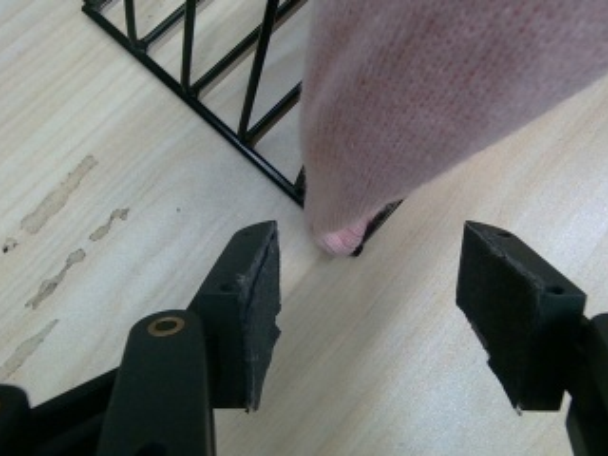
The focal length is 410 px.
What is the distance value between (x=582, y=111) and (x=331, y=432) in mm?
172

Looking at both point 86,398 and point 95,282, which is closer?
point 86,398

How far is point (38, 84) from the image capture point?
0.607 ft

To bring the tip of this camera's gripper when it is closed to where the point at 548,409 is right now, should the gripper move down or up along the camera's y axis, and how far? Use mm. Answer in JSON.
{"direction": "down", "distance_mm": 28}

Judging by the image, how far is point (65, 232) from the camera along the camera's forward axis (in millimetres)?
171

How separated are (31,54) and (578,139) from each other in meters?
0.243

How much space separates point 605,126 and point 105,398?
0.207 metres

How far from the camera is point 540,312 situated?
69 millimetres

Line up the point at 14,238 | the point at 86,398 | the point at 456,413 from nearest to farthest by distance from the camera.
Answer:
the point at 86,398, the point at 456,413, the point at 14,238

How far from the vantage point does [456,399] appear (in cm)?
15.2

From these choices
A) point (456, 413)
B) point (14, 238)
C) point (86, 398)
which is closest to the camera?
point (86, 398)

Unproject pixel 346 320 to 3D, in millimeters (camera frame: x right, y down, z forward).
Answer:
(17, 36, 160)

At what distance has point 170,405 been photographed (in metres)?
0.053

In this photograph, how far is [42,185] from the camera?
17.6cm

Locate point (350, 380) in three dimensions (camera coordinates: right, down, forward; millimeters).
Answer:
(18, 58, 155)

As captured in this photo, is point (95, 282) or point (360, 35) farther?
point (95, 282)

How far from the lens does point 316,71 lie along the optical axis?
84 millimetres

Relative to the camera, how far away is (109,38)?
18.8cm

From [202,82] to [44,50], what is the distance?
73 mm

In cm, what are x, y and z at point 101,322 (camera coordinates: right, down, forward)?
(-7.7, 3.6, 16.3)

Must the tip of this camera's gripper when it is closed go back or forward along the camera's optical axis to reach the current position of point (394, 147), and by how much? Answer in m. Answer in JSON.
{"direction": "back", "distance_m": 0.033}

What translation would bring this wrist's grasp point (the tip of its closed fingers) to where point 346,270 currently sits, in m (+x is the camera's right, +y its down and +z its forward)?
(-0.001, 0.011, 0.052)

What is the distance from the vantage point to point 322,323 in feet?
0.524

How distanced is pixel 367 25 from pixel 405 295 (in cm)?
11.6

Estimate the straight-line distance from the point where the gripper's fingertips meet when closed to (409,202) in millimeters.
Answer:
65

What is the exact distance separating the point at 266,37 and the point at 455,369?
137 millimetres

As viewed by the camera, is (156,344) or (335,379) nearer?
(156,344)
